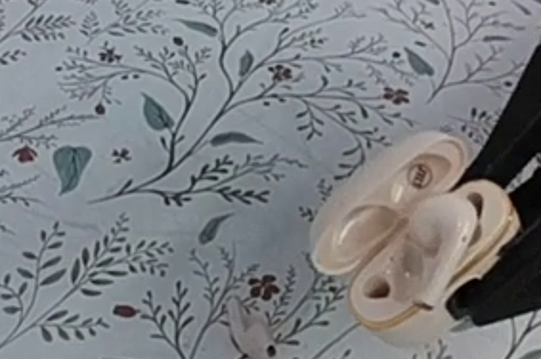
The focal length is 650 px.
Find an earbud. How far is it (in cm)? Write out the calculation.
Location: (440, 230)
Edges: (415, 299), (454, 196)
Size in the image = √((454 − 415)² + (299 − 196)²) = 110 px
Real size ≈ 2.9 cm
Depth = focal length × real size / size in the image = 650 × 2.9 / 110 = 17.1 cm
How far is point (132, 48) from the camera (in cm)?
39.5
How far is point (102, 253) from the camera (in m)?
0.28
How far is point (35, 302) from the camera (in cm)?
25.9
